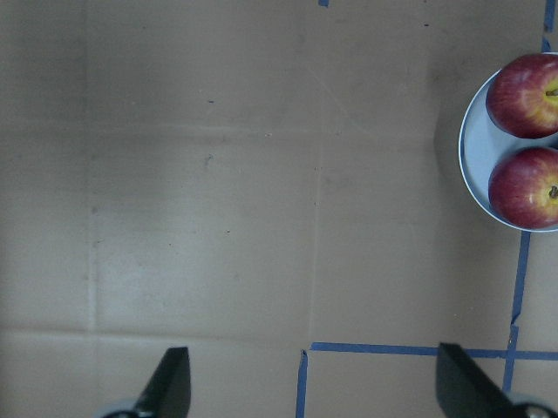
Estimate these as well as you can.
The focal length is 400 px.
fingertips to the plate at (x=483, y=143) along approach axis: 0.281 m
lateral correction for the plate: right
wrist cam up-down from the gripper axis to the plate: 0.100 m up
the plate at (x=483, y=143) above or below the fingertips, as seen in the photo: above
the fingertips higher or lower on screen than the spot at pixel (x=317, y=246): lower
